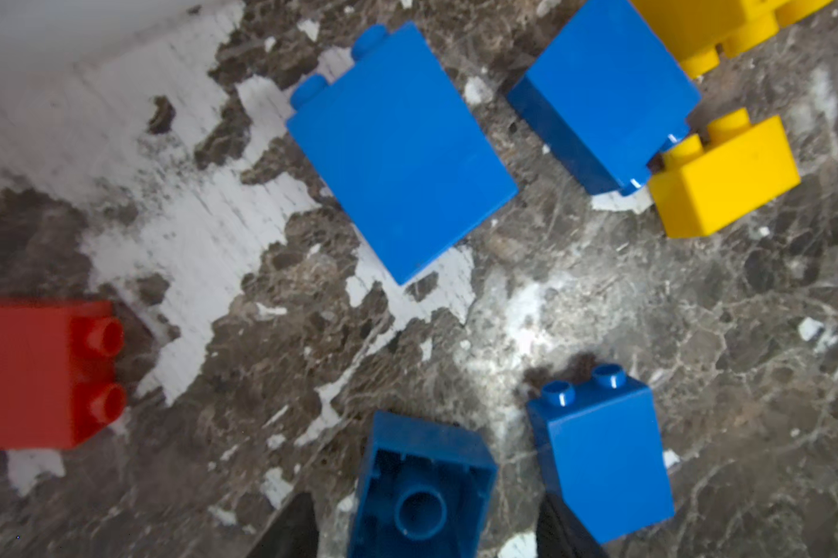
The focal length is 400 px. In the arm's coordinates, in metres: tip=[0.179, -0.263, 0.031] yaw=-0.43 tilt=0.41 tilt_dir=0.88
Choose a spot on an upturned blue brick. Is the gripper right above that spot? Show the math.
Upturned blue brick: at (417, 525)
Going straight down, the gripper lands at: (419, 499)
Gap right in the picture ≈ 0.000 m
Gap up in the picture ≈ -0.007 m
Picture right, in the arm's axes = (cos(yaw), sin(yaw)) = (cos(-0.43), sin(-0.43)) = (0.909, -0.417)
Picture up, in the arm's axes = (-sin(yaw), cos(yaw)) = (0.417, 0.909)
Move = gap right × picture right + gap up × picture up = 0.000 × (0.909, -0.417) + (-0.007) × (0.417, 0.909) = (-0.003, -0.006) m
New position = tip + move = (0.179, -0.263) + (-0.003, -0.006) = (0.176, -0.269) m
Length of the move = √((-0.003)² + (-0.006)²) = 0.007 m
Lined up (within 0.02 m)? 0.007 < 0.02, so yes
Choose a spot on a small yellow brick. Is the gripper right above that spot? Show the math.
Small yellow brick: at (723, 177)
Going straight down, the gripper lands at: (419, 499)
Gap right in the picture ≈ 0.083 m
Gap up in the picture ≈ 0.078 m
Picture right, in the arm's axes = (cos(yaw), sin(yaw)) = (cos(-0.43), sin(-0.43)) = (0.909, -0.417)
Picture up, in the arm's axes = (-sin(yaw), cos(yaw)) = (0.417, 0.909)
Move = gap right × picture right + gap up × picture up = 0.083 × (0.909, -0.417) + 0.078 × (0.417, 0.909) = (0.108, 0.036) m
New position = tip + move = (0.179, -0.263) + (0.108, 0.036) = (0.287, -0.227) m
Length of the move = √(0.108² + 0.036²) = 0.114 m
Lined up (within 0.02 m)? 0.114 ≥ 0.02, so no
